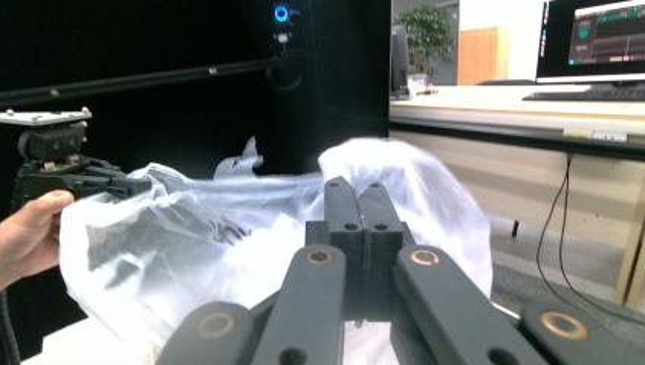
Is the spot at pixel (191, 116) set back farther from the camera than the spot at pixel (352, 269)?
yes
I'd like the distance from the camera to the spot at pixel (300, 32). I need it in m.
1.47 metres.
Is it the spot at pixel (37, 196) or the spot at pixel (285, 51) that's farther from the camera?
Looks like the spot at pixel (285, 51).
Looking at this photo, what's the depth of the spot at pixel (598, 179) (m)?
Approximately 1.23 metres.
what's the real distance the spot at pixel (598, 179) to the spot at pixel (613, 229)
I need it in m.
Looks like 0.21 metres.
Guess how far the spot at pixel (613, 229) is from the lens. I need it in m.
Close to 1.25 metres.
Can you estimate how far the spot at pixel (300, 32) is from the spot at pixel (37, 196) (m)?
1.34 metres or so.
